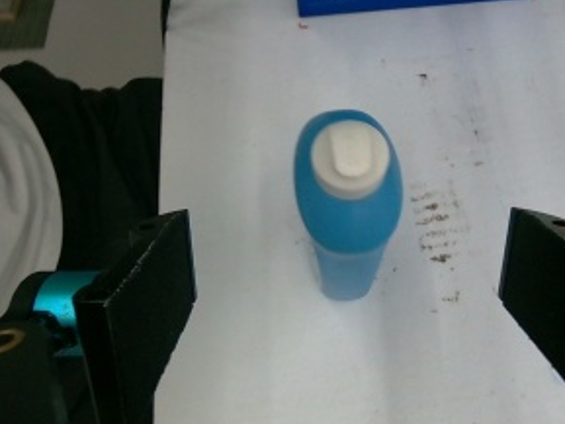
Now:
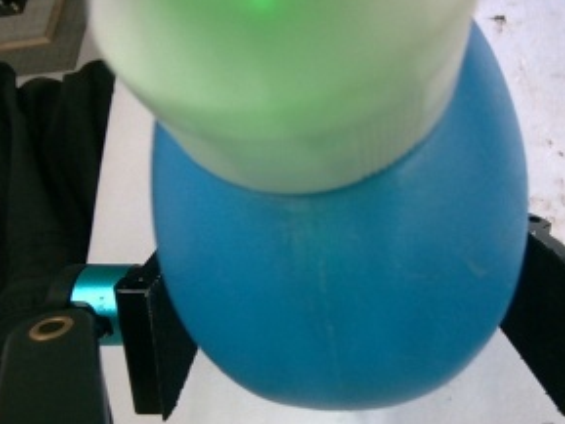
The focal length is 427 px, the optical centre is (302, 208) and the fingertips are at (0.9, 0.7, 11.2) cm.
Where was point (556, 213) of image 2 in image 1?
[446, 200]
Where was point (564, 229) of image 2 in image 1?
[450, 209]
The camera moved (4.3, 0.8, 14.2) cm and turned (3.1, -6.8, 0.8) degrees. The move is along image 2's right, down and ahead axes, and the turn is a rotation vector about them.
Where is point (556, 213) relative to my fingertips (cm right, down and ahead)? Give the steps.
Match in image 1: (446, 200)
Lens distortion: small
With the camera's turn undone = (446, 200) rotated by (-3.1, 6.8, -0.8) degrees = (505, 221)
Parallax in x = 505 - 556 = -51 px
Pixels from centre = 505 - 302 = 203 px
Depth = (focal length * move right - pixels from centre * move ahead) / parallax = (427 * 4.3 - 203 * 14.2) / (-51) = (1836.1 - 2882.6) / (-51) = -1046.5 / (-51) = 20.5 cm
Right of the camera = (x - centre x) * depth / focal length = (556 - 302) * 20.5 / 427 = 12.2 cm
Down from the camera = (y - centre y) * depth / focal length = (213 - 208) * 20.5 / 427 = 0.2 cm
Offset = (right, down, depth) - fingertips = (12.2, 0.2, 20.5) - (0.9, 0.7, 11.2) = (11.3, -0.5, 9.3) cm
If I closed now, would that point be between the fingertips? no
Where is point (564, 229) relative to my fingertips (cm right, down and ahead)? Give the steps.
Match in image 1: (450, 209)
Lens distortion: small
With the camera's turn undone = (450, 209) rotated by (-3.1, 6.8, -0.8) degrees = (510, 230)
Parallax in x = 510 - 564 = -54 px
Pixels from centre = 510 - 302 = 208 px
Depth = (focal length * move right - pixels from centre * move ahead) / parallax = (427 * 4.3 - 208 * 14.2) / (-54) = (1836.1 - 2953.6) / (-54) = -1117.5 / (-54) = 20.7 cm
Right of the camera ≈ 12.9 cm
Down from the camera ≈ 1.0 cm
Offset = (right, down, depth) - fingertips = (12.9, 1.0, 20.7) - (0.9, 0.7, 11.2) = (12.0, 0.3, 9.5) cm
If I closed now, would that point be between the fingertips? no
